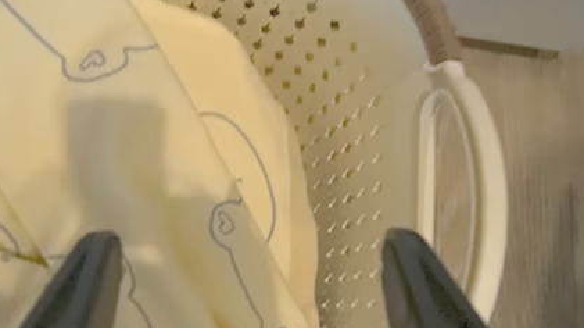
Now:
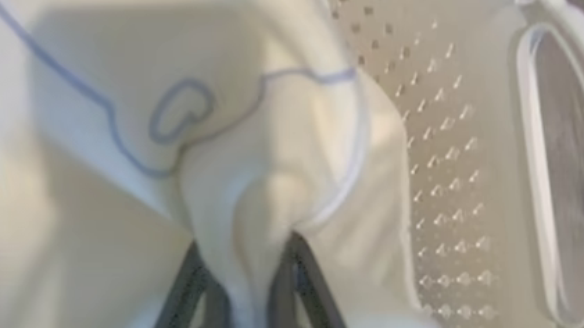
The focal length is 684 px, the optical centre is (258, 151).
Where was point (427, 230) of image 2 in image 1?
[335, 259]
